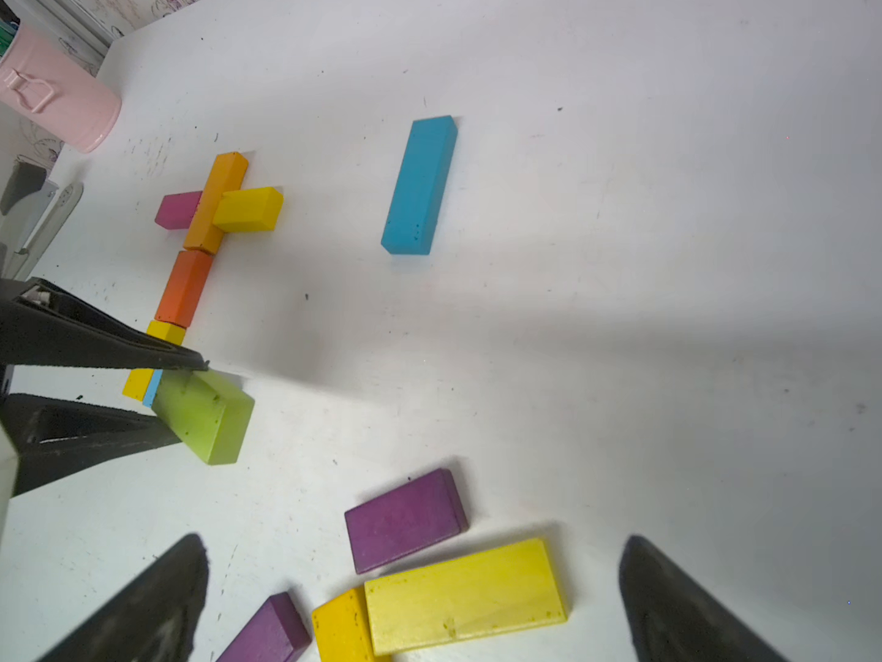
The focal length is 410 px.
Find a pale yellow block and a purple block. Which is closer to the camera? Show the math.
Pale yellow block: pixel (492, 592), depth ≈ 17.6 cm
Purple block: pixel (410, 518), depth ≈ 20.0 cm
Depths: 17.6 < 20.0
Closer to the camera: pale yellow block
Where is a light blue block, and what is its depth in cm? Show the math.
Pixel: (410, 224)
Edge pixels: (404, 253), (435, 118)
Apparent span = √((435 - 404)² + (253 - 118)²) = 139 px
True span ≈ 9.1 cm
Depth = focal length · true span / apparent span = 410 · 9.1 / 139 = 26.8 cm
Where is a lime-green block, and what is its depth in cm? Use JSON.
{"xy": [202, 406], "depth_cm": 19.6}
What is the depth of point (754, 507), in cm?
15.7
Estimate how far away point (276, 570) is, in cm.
23.8
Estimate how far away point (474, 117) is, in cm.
27.9
